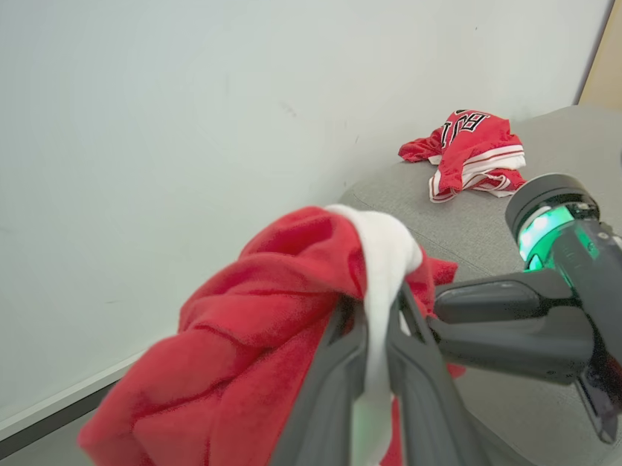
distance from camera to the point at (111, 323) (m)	0.635
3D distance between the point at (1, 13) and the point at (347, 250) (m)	0.511
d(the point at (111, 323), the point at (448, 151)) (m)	0.616
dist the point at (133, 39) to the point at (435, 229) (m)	0.467
